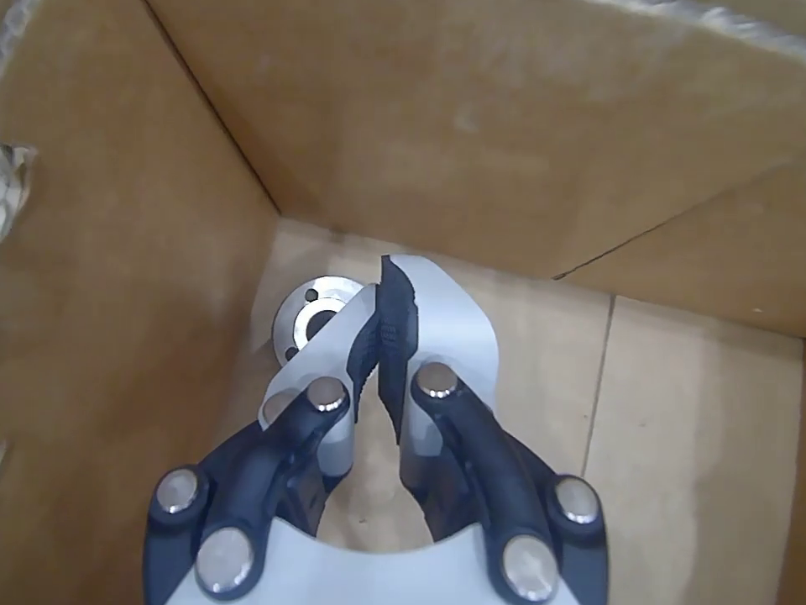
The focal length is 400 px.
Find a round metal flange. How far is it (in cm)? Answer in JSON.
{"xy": [317, 301], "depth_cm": 20.0}
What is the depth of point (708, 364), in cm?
19.9
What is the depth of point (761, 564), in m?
0.181
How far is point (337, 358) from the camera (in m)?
0.101
